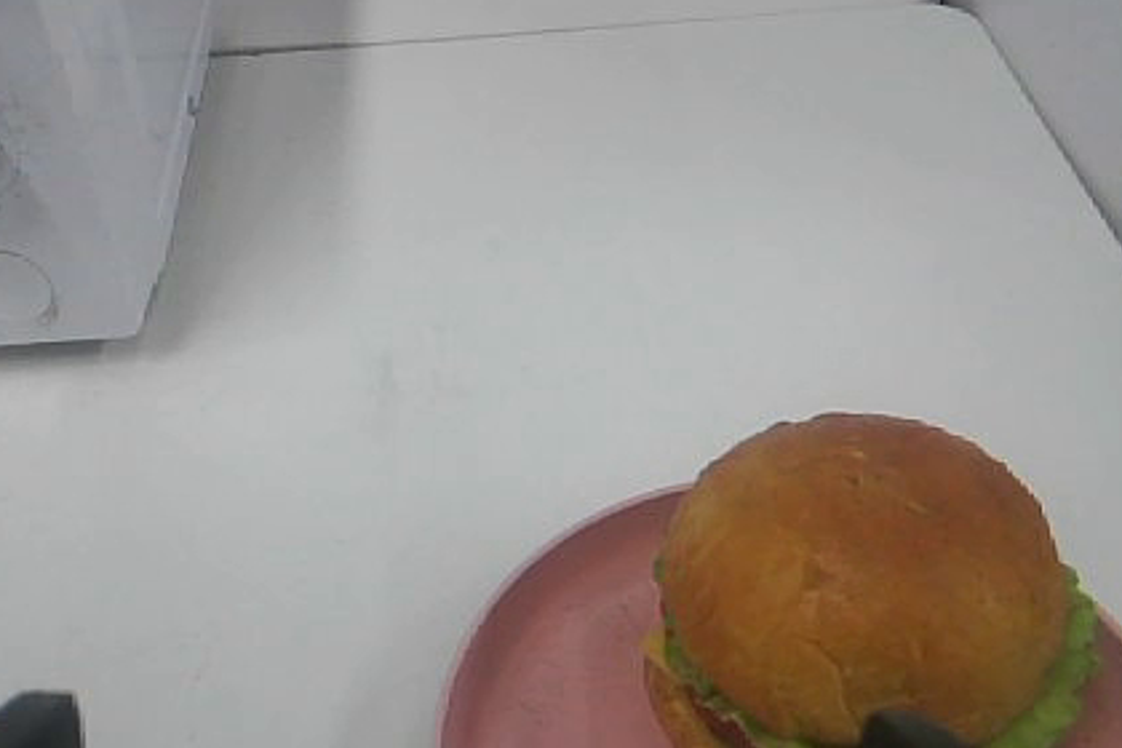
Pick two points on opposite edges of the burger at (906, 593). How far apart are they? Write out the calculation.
True size ≈ 11.8 cm
Endpoints: (663, 728), (1046, 516)
Size in the image = sqrt((1046 - 663)^2 + (728 - 516)^2) = 438 px
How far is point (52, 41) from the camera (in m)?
0.433
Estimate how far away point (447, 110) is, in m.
0.632
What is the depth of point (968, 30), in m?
0.656
